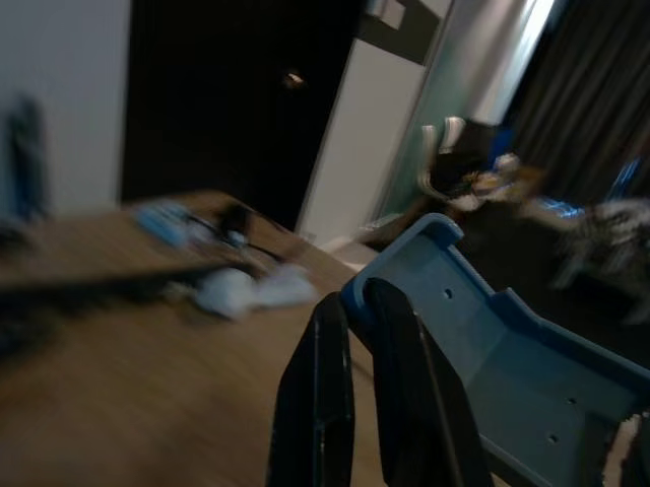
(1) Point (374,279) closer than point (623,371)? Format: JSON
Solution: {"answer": true}
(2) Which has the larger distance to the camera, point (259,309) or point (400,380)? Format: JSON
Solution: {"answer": "point (259,309)"}
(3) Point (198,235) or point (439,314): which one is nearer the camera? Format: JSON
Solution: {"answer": "point (439,314)"}
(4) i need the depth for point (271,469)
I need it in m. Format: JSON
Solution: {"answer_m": 0.067}
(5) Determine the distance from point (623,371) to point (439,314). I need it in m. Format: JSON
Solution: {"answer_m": 0.074}
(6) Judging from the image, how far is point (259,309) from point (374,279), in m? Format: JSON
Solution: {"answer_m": 0.335}
